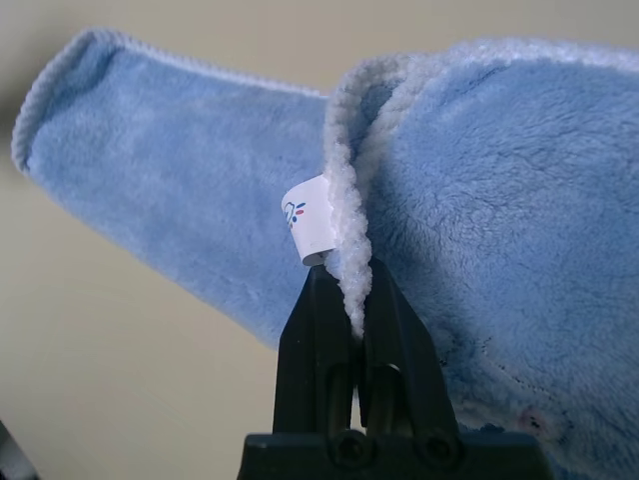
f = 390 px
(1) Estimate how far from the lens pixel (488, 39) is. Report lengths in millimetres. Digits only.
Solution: 177
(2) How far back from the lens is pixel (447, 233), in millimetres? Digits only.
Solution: 148
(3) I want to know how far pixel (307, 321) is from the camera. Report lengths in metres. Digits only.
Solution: 0.095
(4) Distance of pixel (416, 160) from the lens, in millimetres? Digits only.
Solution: 161
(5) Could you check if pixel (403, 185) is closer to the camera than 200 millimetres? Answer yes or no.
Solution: yes
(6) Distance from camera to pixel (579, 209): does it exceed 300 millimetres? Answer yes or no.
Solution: no
